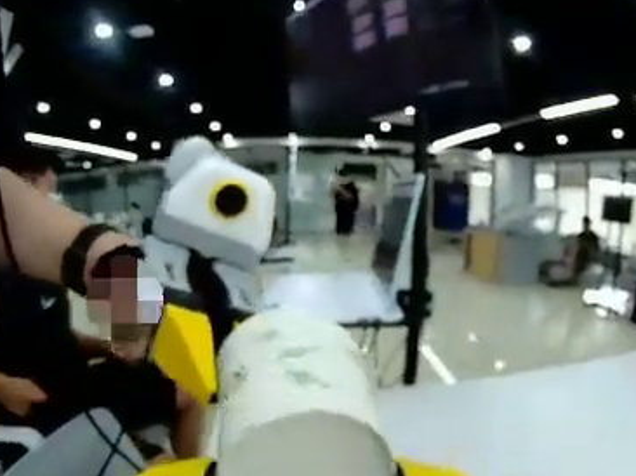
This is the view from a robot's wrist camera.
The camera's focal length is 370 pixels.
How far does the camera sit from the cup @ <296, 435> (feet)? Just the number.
0.3
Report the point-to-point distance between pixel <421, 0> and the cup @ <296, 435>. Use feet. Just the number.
2.2
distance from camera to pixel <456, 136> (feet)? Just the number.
17.1
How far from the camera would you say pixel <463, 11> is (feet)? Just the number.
1.5
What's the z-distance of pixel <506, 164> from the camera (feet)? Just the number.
17.1
